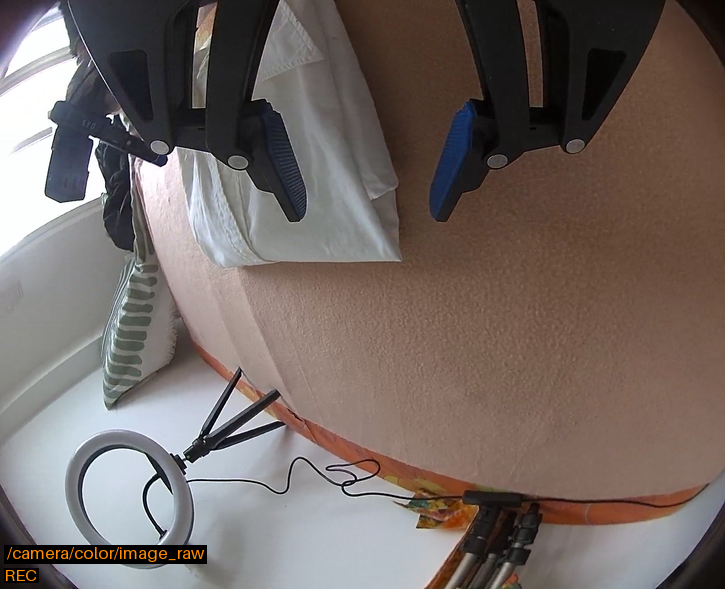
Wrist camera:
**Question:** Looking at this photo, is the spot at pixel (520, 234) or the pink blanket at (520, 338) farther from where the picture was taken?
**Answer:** The pink blanket at (520, 338) is the farther one.

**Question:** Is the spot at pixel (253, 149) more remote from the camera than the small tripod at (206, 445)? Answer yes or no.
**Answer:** No

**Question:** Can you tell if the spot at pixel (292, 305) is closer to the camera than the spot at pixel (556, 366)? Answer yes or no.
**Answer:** No

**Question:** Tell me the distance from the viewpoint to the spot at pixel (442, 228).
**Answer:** Approximately 5.5 in.

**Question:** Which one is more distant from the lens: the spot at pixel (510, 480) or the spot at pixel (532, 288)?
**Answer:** Probably the spot at pixel (510, 480).

